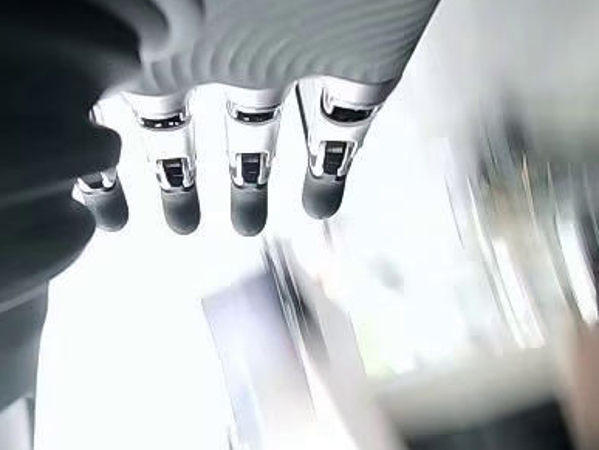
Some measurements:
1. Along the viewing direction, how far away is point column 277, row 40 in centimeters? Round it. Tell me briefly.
The camera sees point column 277, row 40 at a depth of 9 centimetres.
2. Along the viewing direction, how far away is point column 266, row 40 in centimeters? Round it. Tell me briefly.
The camera sees point column 266, row 40 at a depth of 9 centimetres.
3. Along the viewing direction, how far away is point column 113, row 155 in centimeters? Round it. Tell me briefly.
The camera sees point column 113, row 155 at a depth of 6 centimetres.
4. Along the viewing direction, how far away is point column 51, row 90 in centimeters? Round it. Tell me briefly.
The camera sees point column 51, row 90 at a depth of 5 centimetres.
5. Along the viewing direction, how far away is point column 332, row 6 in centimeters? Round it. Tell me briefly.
The camera sees point column 332, row 6 at a depth of 8 centimetres.
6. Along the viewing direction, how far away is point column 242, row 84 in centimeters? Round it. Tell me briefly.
The camera sees point column 242, row 84 at a depth of 10 centimetres.
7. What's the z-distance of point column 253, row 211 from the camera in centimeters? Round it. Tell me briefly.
The camera is separated from point column 253, row 211 by 19 centimetres.
